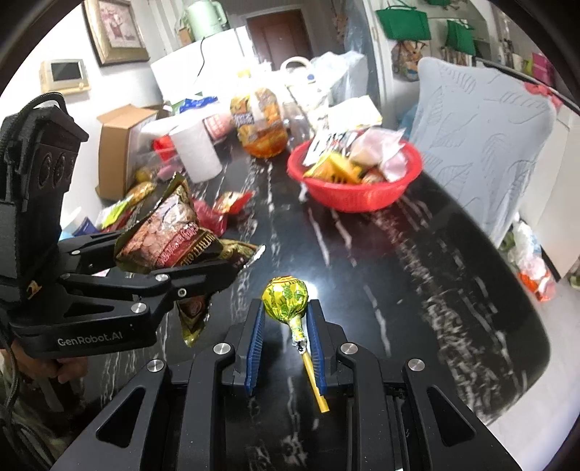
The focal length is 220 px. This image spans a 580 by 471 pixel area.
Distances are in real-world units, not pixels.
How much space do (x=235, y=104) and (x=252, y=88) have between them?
49 millimetres

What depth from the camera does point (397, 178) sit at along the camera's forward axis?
236 mm

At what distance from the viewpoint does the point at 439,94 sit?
0.391 m

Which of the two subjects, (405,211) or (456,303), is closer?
(456,303)

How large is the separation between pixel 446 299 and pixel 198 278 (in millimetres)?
208

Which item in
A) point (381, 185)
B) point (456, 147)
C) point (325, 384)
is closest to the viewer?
point (325, 384)

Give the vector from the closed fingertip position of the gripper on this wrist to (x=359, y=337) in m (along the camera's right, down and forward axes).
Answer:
(0.061, 0.040, 0.041)

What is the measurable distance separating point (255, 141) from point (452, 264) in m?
0.404

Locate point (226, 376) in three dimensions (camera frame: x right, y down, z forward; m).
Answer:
(-0.021, 0.046, 0.069)

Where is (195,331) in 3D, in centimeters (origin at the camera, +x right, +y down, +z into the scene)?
(-5.8, 5.4, 12.7)

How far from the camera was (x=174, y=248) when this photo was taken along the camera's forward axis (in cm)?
11.4

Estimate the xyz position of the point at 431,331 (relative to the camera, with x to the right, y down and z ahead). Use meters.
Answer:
(0.127, 0.072, 0.153)

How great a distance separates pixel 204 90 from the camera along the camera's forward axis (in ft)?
2.039

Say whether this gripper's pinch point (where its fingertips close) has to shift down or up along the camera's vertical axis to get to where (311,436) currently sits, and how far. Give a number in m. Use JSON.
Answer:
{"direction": "down", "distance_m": 0.106}

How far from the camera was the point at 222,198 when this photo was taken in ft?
1.073

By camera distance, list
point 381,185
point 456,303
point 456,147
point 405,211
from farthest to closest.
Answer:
point 456,147 → point 405,211 → point 381,185 → point 456,303

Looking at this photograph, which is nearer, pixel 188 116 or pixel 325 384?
pixel 325 384

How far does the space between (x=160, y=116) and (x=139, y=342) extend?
2.743 feet

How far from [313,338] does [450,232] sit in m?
0.229

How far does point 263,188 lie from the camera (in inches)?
14.25

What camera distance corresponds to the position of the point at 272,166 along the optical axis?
16.15 inches

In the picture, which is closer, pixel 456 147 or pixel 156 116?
pixel 456 147

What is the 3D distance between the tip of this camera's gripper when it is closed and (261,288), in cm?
10.2

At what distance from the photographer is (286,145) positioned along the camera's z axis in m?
0.465

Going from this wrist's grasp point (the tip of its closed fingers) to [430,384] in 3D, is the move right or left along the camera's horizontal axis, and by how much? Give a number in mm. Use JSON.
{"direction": "right", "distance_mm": 47}

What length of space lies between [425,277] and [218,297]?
217 millimetres

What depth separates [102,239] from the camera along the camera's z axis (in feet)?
0.393
